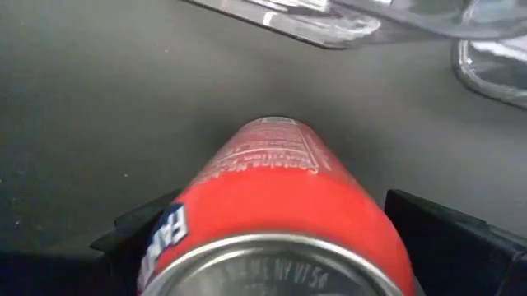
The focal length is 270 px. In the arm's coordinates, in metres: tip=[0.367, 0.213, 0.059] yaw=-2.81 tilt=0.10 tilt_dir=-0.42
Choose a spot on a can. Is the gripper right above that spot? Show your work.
Can: at (276, 189)
Where the gripper would land: (289, 152)
Gap right in the picture ≈ -0.004 m
Gap up in the picture ≈ 0.025 m, after correcting for the viewing angle (in raw pixels, the point is below the landing spot)
Picture right, in the arm's axes = (cos(yaw), sin(yaw)) = (cos(-2.81), sin(-2.81)) = (-0.946, -0.326)
Picture up, in the arm's axes = (-sin(yaw), cos(yaw)) = (0.326, -0.946)
Move = gap right × picture right + gap up × picture up = -0.004 × (-0.946, -0.326) + 0.025 × (0.326, -0.946) = (0.012, -0.022) m
Target = tip + move = (0.367, 0.213) + (0.012, -0.022) = (0.379, 0.191) m
Length of the move = √(0.012² + (-0.022)²) = 0.025 m
Lined up (within 0.02 m)? 0.025 ≥ 0.02, so no
